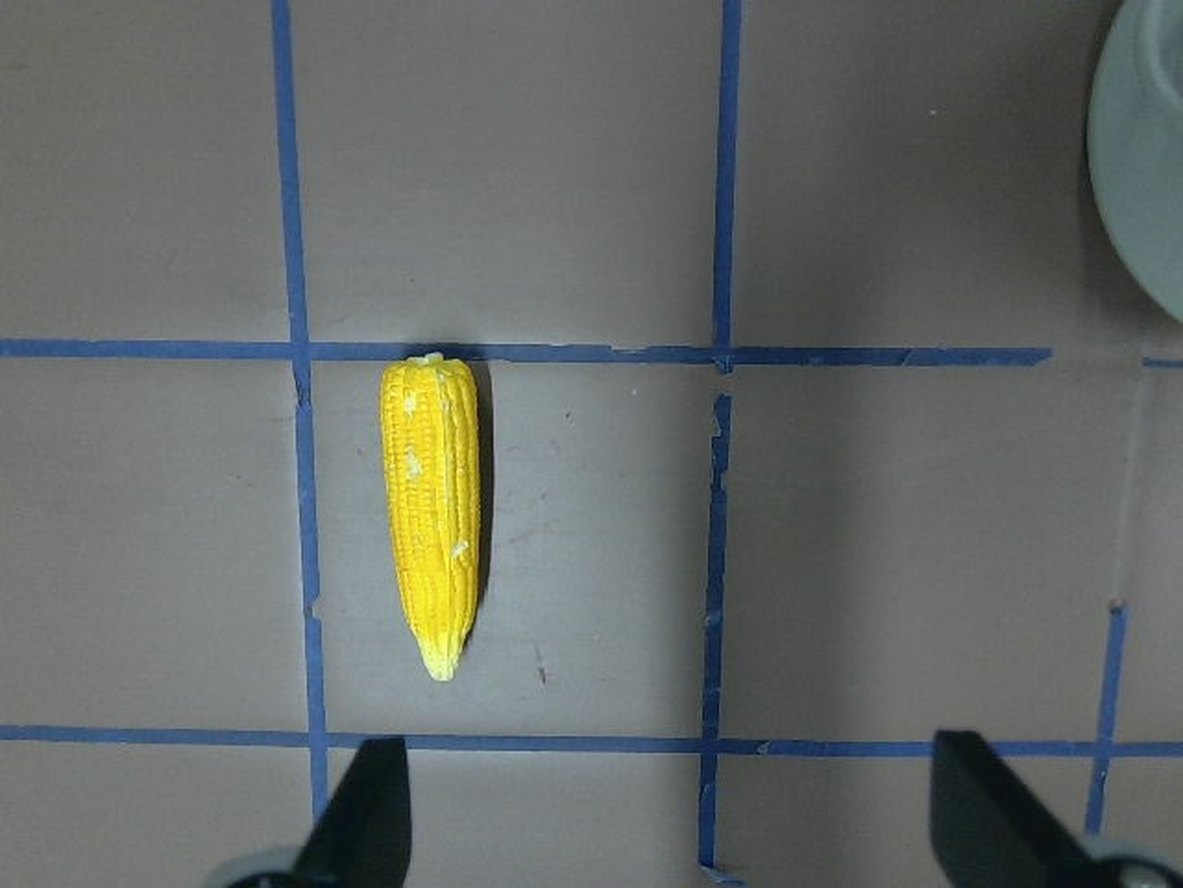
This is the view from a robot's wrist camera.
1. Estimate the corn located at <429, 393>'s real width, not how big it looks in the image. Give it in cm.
4.0 centimetres
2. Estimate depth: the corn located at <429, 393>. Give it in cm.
38.8 centimetres
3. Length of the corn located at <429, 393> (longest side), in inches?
6.3 inches
